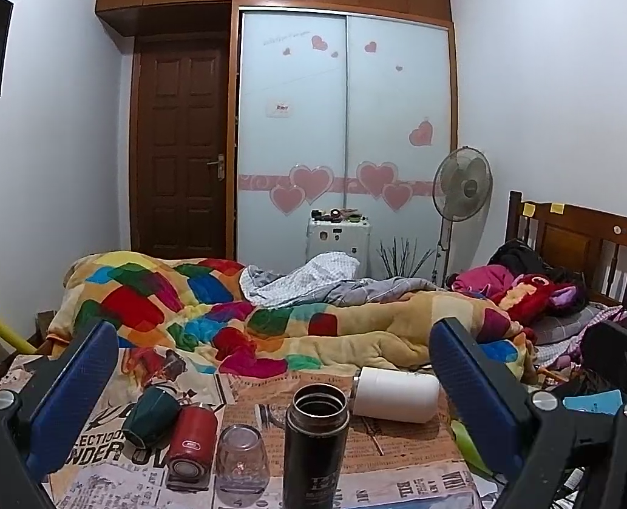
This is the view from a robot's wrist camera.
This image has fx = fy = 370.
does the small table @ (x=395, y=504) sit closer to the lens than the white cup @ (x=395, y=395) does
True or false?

true

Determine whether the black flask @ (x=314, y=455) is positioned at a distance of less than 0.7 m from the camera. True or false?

true

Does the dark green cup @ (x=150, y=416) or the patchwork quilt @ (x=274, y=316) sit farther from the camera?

the patchwork quilt

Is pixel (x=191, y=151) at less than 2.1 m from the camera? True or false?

false

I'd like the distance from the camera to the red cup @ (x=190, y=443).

0.43 m

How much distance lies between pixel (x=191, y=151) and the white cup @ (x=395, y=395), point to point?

2.68 m

